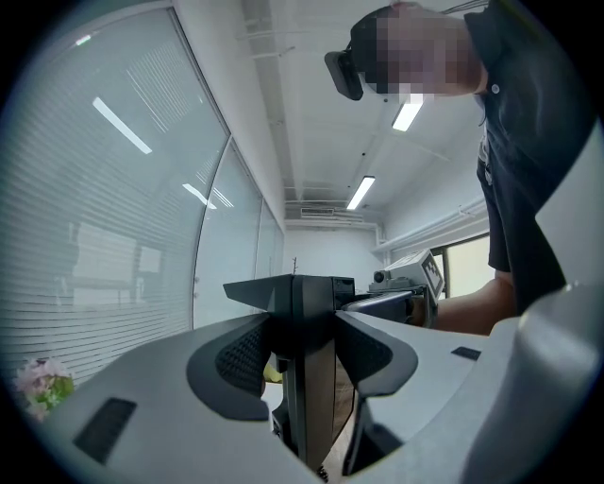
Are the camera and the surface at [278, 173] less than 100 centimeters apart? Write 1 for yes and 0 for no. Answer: 0
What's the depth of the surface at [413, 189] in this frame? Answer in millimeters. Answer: 2613 millimeters.
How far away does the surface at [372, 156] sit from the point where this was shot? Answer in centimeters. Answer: 215.2 centimeters.
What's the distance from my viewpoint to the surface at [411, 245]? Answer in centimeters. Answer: 299.6 centimeters.
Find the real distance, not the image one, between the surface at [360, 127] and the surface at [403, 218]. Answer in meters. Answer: 2.336 meters.
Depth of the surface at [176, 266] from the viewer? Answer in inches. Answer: 23.9 inches.
